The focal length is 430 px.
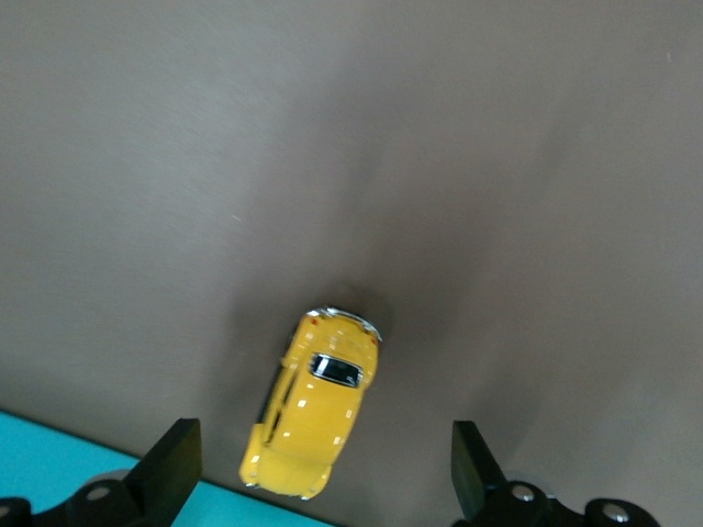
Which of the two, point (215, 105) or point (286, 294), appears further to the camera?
point (286, 294)

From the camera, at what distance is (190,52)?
0.19m

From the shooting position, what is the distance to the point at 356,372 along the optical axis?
205 millimetres

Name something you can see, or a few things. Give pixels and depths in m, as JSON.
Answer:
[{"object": "car", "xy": [312, 407], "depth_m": 0.201}]

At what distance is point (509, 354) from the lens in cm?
24.9

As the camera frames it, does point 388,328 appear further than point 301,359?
Yes

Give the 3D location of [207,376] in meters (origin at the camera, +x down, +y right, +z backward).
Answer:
(0.058, -0.079, -0.227)

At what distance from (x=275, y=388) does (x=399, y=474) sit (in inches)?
3.84

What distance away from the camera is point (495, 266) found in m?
0.24

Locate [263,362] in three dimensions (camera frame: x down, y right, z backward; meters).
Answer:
(0.051, -0.050, -0.230)

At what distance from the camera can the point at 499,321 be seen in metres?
0.24

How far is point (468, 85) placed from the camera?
0.699 ft

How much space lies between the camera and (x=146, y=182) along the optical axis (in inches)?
7.96

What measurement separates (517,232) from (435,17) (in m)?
0.12

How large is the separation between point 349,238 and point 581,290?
140 millimetres

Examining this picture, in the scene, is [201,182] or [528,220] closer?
[201,182]

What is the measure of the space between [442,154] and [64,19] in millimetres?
182

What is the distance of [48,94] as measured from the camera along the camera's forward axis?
7.44 inches
